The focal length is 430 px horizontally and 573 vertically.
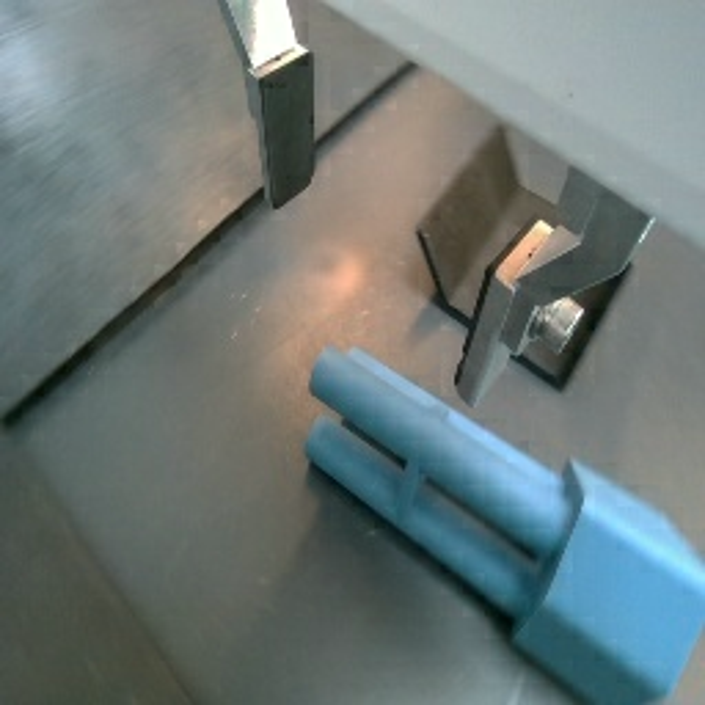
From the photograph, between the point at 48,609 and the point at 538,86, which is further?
the point at 48,609

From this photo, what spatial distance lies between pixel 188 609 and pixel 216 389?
88 millimetres

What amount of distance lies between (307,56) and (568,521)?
0.150 meters

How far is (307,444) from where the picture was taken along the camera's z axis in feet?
0.691

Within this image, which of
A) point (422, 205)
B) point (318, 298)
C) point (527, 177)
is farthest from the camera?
point (527, 177)

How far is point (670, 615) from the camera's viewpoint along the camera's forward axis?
0.441 feet

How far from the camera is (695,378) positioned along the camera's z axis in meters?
0.256

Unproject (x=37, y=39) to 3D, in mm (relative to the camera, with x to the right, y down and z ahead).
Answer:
(-169, -130, 236)

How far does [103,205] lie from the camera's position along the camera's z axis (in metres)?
0.250

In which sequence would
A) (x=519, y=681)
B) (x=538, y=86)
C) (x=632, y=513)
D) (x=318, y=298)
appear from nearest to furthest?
(x=538, y=86)
(x=632, y=513)
(x=519, y=681)
(x=318, y=298)

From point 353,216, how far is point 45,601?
0.806 feet

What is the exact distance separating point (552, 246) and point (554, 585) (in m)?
0.099

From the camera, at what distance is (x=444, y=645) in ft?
0.599

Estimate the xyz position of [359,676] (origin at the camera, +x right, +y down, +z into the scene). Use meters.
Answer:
(0.006, 0.099, 0.176)

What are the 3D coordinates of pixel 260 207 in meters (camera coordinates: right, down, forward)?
(-0.062, -0.082, 0.319)

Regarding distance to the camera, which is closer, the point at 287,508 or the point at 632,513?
the point at 632,513

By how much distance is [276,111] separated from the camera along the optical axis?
142 mm

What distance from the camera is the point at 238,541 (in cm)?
20.1

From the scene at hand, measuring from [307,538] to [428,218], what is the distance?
0.153 metres

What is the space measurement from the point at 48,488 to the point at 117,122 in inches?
6.39

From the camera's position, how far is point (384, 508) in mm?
196

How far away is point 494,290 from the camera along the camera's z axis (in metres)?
0.100

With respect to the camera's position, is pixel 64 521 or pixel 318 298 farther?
pixel 318 298
